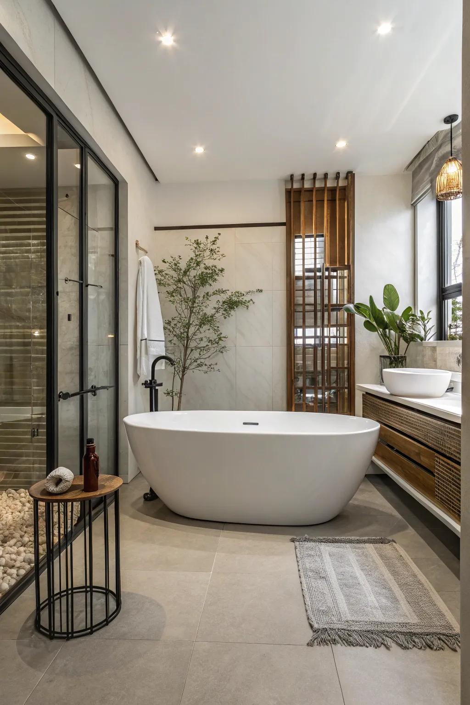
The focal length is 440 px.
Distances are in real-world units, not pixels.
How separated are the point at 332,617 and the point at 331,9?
2805 mm

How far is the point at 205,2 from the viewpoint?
2117mm

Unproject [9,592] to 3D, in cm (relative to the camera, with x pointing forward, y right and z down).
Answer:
(190, -98, 105)

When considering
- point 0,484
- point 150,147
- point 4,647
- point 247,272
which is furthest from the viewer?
point 247,272

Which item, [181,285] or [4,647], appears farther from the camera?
[181,285]

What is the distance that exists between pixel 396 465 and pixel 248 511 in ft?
3.39

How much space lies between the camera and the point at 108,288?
332cm

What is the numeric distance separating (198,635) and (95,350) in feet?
6.32

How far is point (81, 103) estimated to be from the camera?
101 inches

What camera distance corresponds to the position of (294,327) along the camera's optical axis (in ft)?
13.8

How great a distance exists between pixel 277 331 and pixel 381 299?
1027 millimetres

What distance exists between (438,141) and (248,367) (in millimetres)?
2478

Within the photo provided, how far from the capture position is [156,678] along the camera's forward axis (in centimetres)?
144

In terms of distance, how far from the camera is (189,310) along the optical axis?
4270 millimetres

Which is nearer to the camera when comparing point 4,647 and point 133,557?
point 4,647

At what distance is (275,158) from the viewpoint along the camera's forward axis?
12.6ft

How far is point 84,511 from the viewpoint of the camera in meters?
2.36

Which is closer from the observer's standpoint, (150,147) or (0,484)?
(0,484)

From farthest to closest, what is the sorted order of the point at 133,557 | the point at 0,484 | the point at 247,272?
the point at 247,272 > the point at 133,557 > the point at 0,484

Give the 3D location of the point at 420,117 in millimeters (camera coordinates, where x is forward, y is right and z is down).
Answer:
(3162, 1347, -1707)

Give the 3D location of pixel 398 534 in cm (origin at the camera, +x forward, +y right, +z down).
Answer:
(257, 96, 107)

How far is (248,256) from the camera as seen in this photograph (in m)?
4.27

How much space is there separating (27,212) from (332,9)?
1.81 metres
